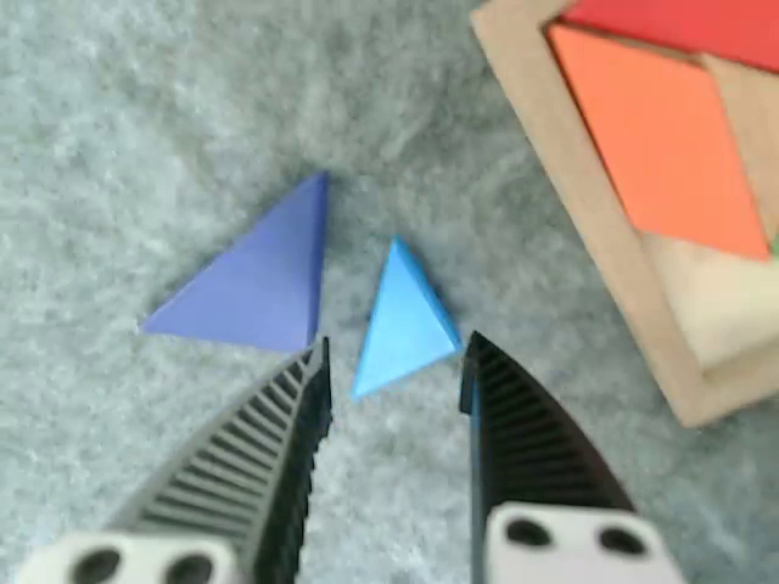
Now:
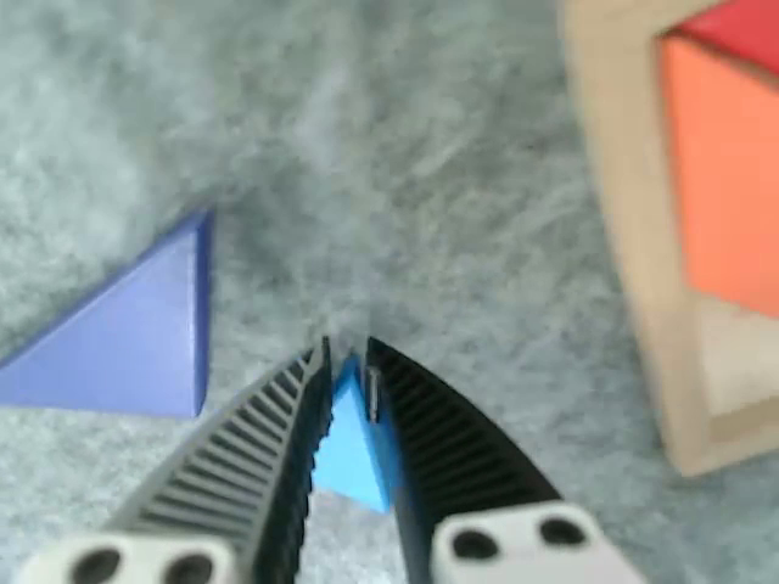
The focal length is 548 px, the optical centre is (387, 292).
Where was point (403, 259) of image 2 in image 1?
[391, 232]
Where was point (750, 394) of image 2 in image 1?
[739, 341]
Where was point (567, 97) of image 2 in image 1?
[495, 86]
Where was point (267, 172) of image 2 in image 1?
[280, 170]
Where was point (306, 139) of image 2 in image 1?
[305, 142]
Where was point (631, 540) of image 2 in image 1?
[664, 515]
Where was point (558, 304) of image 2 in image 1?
[528, 262]
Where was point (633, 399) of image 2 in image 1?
[623, 352]
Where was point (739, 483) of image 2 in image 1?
[763, 445]
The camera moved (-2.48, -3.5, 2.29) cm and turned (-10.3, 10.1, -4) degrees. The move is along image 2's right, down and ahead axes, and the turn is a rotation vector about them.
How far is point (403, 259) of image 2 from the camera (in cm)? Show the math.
Same point in image 1: (391, 232)
Lens distortion: small
Corrected for the turn = (391, 232) rotated by (10.3, -10.1, 4) degrees = (300, 124)
Shift in y = 124 - 259 = -135 px
Pixels from centre = 124 - 292 = -168 px
Depth = (focal length × move down - pixels from centre × move ahead) / shift = (548 × (-3.5) - (-168) × 2.29) / (-135) = (-1918 - (-384.72)) / (-135) = -1533.28 / (-135) = 11.4 cm
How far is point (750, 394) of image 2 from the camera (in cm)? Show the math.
Same point in image 1: (739, 341)
Lens distortion: small
Corrected for the turn = (739, 341) rotated by (10.3, -10.1, 4) degrees = (614, 261)
Shift in x = 614 - 750 = -136 px
Pixels from centre = 614 - 387 = 227 px
Depth = (focal length × move right - pixels from centre × move ahead) / shift = (548 × (-2.48) - 227 × 2.29) / (-136) = (-1359.04 - 519.83) / (-136) = -1878.87 / (-136) = 13.8 cm
